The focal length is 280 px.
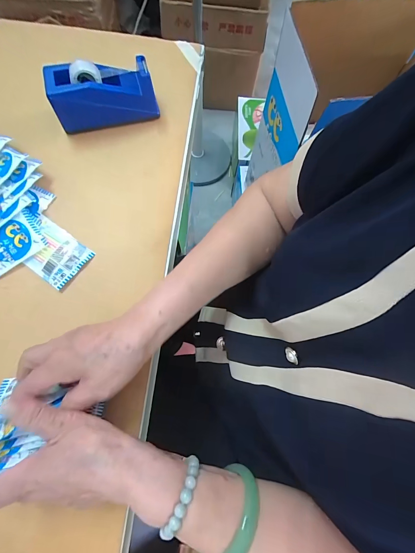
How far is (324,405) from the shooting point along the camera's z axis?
0.683ft

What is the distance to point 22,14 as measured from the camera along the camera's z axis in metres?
0.92

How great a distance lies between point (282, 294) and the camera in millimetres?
246

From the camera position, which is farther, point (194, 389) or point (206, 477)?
point (194, 389)

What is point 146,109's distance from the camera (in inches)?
17.08

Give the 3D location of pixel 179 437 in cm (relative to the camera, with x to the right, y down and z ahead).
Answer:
(-4.7, 27.3, 47.0)

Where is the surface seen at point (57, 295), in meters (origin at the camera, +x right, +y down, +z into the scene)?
(-0.191, 0.024, 0.352)

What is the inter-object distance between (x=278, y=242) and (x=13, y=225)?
0.34 metres

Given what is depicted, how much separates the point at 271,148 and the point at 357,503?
63.2cm

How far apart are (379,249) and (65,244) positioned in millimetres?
357

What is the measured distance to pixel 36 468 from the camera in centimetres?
22.1

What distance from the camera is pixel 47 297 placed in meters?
0.35

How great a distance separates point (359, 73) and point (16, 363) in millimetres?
831

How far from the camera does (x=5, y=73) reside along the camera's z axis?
2.013ft

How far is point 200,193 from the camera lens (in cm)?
112.4

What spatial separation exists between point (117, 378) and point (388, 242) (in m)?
0.23

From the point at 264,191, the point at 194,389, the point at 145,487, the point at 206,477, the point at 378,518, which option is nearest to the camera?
the point at 378,518

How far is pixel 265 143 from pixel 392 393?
63.0 cm

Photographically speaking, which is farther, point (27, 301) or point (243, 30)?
point (243, 30)

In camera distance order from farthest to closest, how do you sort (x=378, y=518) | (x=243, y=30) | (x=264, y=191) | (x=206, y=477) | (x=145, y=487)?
(x=243, y=30)
(x=264, y=191)
(x=206, y=477)
(x=145, y=487)
(x=378, y=518)

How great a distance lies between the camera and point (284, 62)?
59.2cm

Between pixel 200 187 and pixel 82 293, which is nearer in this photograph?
pixel 82 293

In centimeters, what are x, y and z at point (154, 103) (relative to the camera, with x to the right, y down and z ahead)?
(-8.2, -27.0, 43.0)
